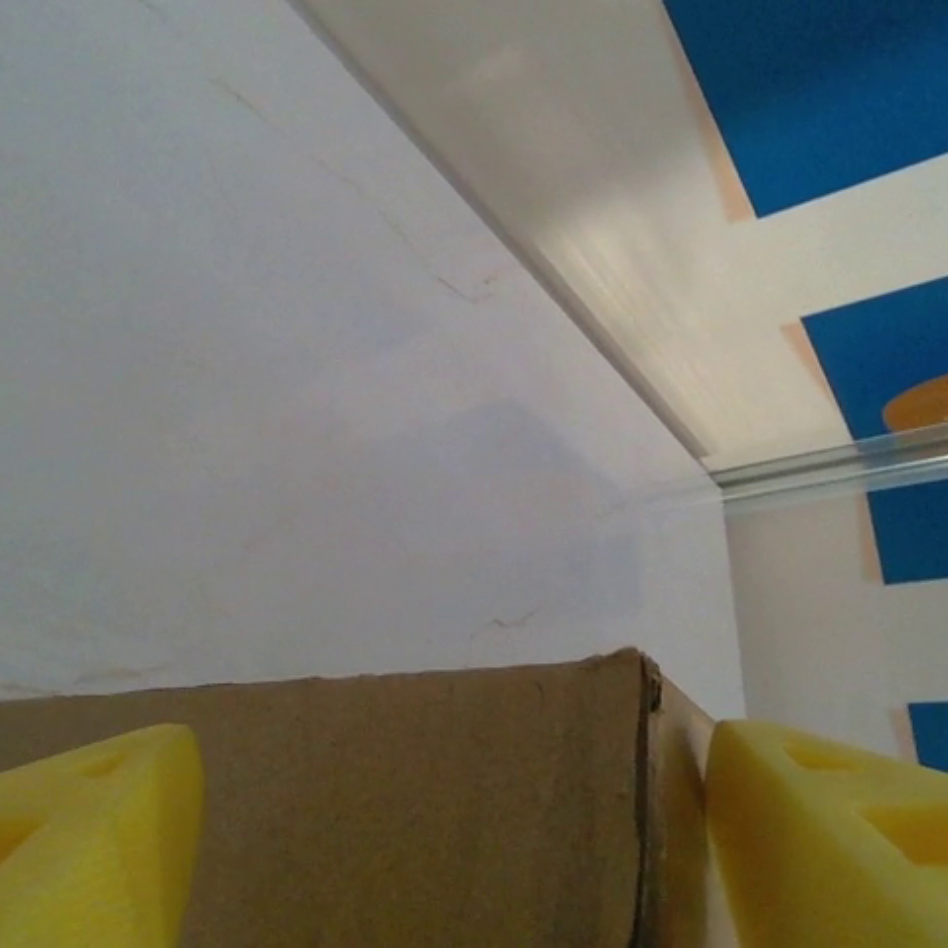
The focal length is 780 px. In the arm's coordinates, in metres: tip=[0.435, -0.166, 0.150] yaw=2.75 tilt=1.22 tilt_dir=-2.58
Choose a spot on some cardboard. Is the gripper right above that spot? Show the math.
Cardboard: at (441, 808)
Spot straight below the gripper: (452, 762)
Error right in the image ≈ -0.003 m
Error up in the image ≈ -0.006 m
Image right, in the arm's axes = (cos(yaw), sin(yaw)) = (cos(2.75), sin(2.75)) = (-0.924, 0.382)
Image up, in the arm's axes = (-sin(yaw), cos(yaw)) = (-0.382, -0.924)
Move = error right × image right + error up × image up = -0.003 × (-0.924, 0.382) + (-0.006) × (-0.382, -0.924) = (0.005, 0.004) m
New position = tip + move = (0.435, -0.166) + (0.005, 0.004) = (0.440, -0.162) m
Length of the move = √(0.005² + 0.004²) = 0.006 m
Lined up (within 0.02 m)? 0.006 < 0.02, so yes
